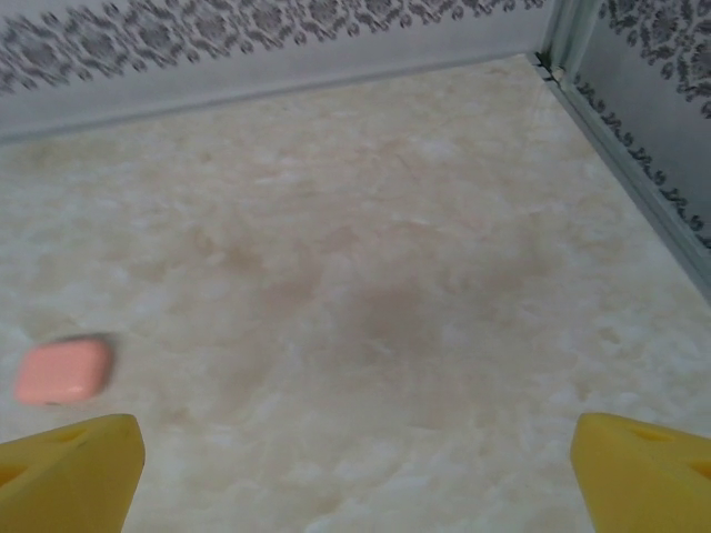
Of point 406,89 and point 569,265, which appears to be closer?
point 569,265

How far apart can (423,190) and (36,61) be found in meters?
0.426

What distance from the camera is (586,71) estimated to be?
506mm

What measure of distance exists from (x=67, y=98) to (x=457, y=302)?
1.588 feet

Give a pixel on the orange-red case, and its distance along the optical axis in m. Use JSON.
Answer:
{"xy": [64, 370], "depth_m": 0.295}

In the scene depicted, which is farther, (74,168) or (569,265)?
(74,168)

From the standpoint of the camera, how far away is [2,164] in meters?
0.459

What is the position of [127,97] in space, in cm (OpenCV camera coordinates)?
(-26.3, -20.0, 49.7)

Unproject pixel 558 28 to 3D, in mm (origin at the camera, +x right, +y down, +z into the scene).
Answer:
(235, -282, 503)

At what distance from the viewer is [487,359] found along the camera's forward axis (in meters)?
0.300

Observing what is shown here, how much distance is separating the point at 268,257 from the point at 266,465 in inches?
6.42

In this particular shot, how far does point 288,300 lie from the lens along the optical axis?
0.339 m

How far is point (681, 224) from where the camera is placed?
40.4cm

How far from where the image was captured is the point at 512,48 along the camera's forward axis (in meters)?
0.527

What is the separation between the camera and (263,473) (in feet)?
0.882

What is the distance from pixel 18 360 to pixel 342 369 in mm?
246

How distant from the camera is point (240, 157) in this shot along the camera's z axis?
1.436 feet

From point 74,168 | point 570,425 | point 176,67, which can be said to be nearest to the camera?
point 570,425
